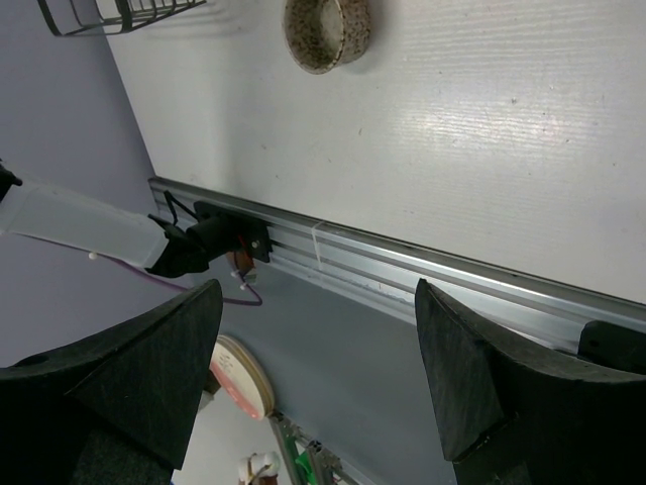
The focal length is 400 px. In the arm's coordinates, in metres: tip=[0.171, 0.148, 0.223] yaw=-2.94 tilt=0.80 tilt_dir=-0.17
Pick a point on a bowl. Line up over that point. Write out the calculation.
Bowl: pixel (326, 30)
Spot straight below the gripper: (539, 139)
Error right in the image: about -0.196 m
Error up in the image: about 0.052 m
Image right, in the arm's axes = (cos(yaw), sin(yaw)) = (cos(-2.94), sin(-2.94)) = (-0.980, -0.200)
Image up, in the arm's axes = (-sin(yaw), cos(yaw)) = (0.200, -0.980)
Move = error right * image right + error up * image up = -0.196 * (-0.980, -0.200) + 0.052 * (0.200, -0.980) = (0.202, -0.012) m
New position = tip + move = (0.171, 0.148) + (0.202, -0.012) = (0.373, 0.136) m
Distance to move = sqrt(0.202^2 + (-0.012)^2) = 0.202 m
Lined up to begin with (within 0.02 m)? 0.202 >= 0.02, so no
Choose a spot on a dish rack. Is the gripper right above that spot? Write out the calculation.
Dish rack: pixel (122, 17)
Spot straight below the gripper: (539, 139)
Error right in the image: about -0.360 m
Error up in the image: about 0.060 m
Image right, in the arm's axes = (cos(yaw), sin(yaw)) = (cos(-2.94), sin(-2.94)) = (-0.980, -0.200)
Image up, in the arm's axes = (-sin(yaw), cos(yaw)) = (0.200, -0.980)
Move = error right * image right + error up * image up = -0.360 * (-0.980, -0.200) + 0.060 * (0.200, -0.980) = (0.365, 0.013) m
New position = tip + move = (0.171, 0.148) + (0.365, 0.013) = (0.536, 0.161) m
Distance to move = sqrt(0.365^2 + 0.013^2) = 0.365 m
Lined up (within 0.02 m)? 0.365 >= 0.02, so no
